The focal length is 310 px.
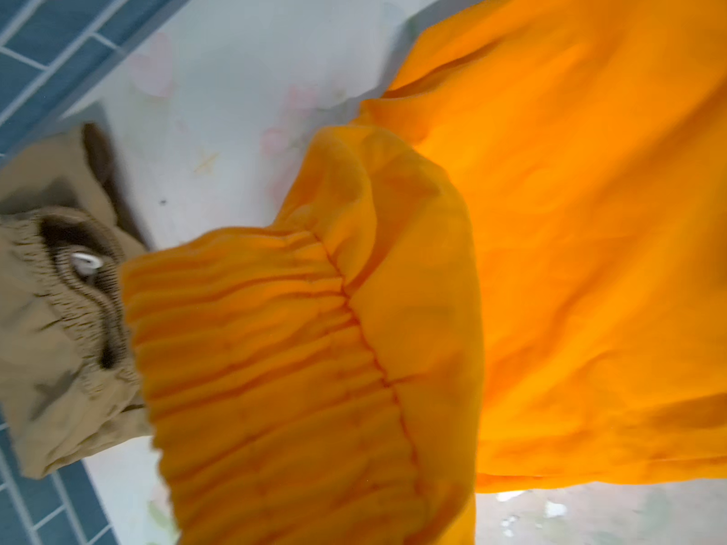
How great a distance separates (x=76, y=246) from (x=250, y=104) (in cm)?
20.6

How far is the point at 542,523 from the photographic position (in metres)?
0.254

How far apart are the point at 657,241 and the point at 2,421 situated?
68.7 centimetres

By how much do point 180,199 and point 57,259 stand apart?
12.3 cm

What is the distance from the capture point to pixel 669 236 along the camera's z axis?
210 millimetres

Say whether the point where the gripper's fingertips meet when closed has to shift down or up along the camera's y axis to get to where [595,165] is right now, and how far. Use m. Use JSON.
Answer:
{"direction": "up", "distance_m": 0.120}

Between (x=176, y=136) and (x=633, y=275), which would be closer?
(x=633, y=275)

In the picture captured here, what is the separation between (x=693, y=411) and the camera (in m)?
0.217

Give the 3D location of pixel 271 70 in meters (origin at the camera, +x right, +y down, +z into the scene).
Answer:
(-0.077, -0.154, 0.254)

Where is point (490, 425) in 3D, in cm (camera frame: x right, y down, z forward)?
(9.2, 10.6, 22.7)

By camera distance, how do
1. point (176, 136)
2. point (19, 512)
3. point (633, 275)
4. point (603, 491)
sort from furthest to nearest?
point (19, 512) → point (176, 136) → point (603, 491) → point (633, 275)

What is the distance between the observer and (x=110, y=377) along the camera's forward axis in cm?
26.9

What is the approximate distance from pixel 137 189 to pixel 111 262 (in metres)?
0.072

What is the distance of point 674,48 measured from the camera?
0.654 feet

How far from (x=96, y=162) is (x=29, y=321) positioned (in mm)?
159

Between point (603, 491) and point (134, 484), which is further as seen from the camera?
point (134, 484)

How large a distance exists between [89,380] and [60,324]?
5.8cm

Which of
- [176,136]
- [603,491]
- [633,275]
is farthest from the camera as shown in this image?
[176,136]

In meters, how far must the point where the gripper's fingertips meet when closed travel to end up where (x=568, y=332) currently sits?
0.200

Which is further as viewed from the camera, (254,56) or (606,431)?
(254,56)

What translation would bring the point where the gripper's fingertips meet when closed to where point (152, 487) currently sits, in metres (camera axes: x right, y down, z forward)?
(-0.247, 0.187, 0.243)

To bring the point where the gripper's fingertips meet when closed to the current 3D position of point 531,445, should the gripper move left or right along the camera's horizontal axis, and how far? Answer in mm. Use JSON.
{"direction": "right", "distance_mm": 132}

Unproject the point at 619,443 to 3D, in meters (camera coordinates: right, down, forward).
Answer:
(0.176, 0.111, 0.222)

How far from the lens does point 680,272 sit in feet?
0.701

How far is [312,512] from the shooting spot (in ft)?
0.250

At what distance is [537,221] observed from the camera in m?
0.226

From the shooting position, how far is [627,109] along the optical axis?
20.8cm
